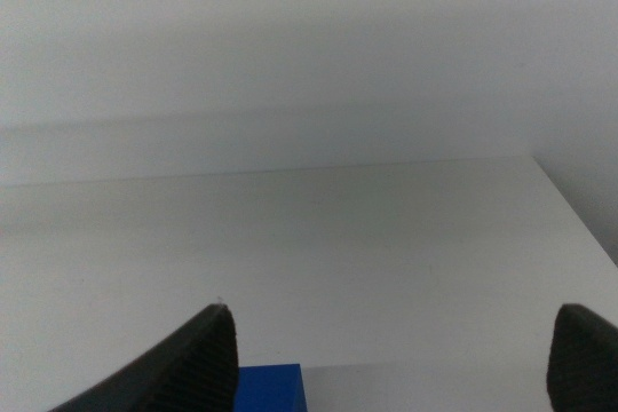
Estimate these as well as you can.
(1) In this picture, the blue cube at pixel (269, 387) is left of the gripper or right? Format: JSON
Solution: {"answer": "left"}
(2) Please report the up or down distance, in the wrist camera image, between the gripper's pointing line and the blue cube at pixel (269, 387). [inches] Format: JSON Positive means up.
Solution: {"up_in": -4.4}
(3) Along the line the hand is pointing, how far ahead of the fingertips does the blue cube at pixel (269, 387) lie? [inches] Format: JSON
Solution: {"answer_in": 4.9}
